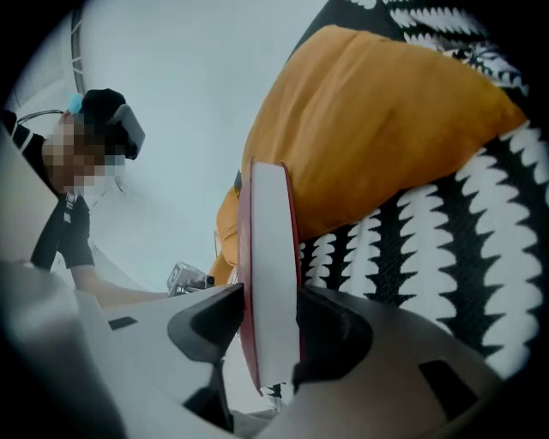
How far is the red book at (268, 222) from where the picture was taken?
Its depth is about 10.8 cm.
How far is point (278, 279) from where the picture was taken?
Its depth is about 9.5 cm.
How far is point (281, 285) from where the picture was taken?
Its depth is about 9.4 cm.
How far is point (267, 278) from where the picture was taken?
Its depth is about 9.4 cm.
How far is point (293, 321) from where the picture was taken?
Its depth is about 8.2 cm.
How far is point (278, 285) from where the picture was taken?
Its depth is about 9.3 cm.
